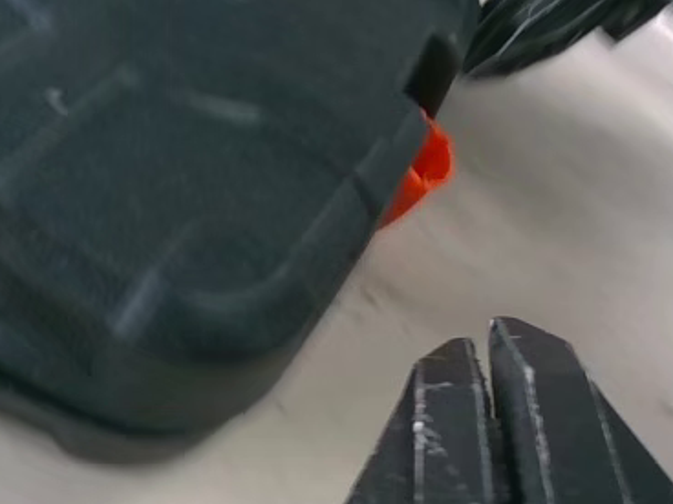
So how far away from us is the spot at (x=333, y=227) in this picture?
16.0 centimeters
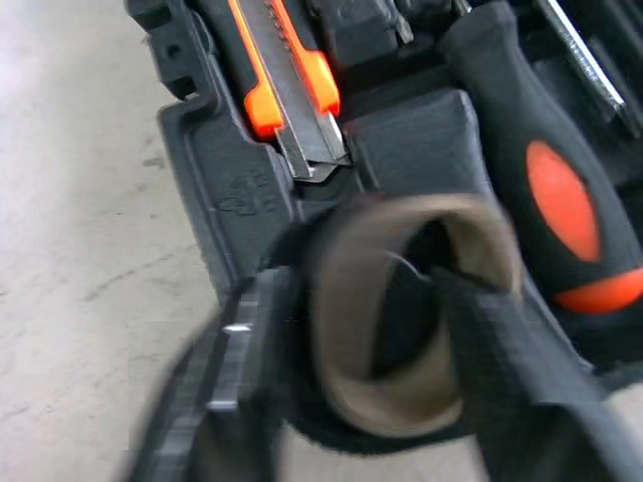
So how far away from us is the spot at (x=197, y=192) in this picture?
10.7 centimeters
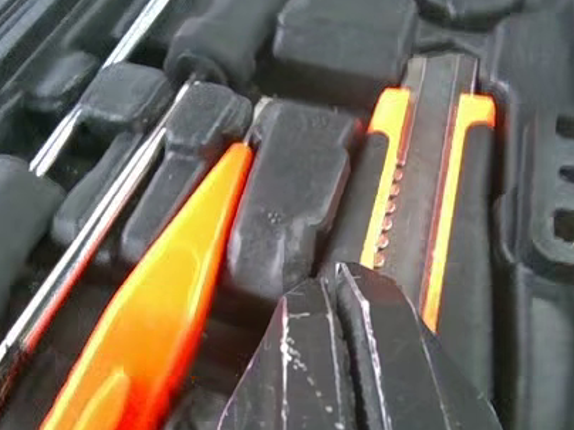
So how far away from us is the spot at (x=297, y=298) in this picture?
8.8 centimeters
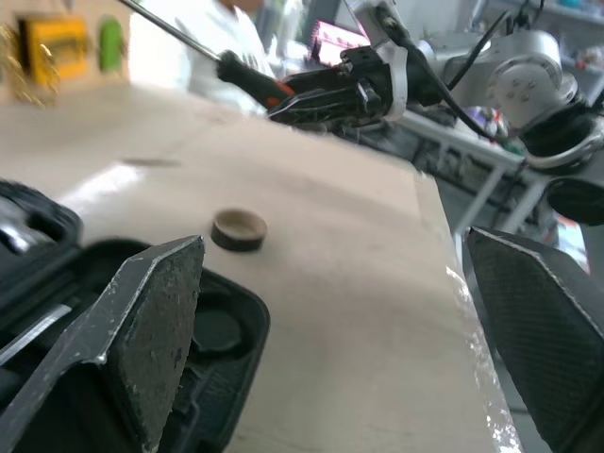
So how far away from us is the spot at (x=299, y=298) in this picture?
30.8 centimeters
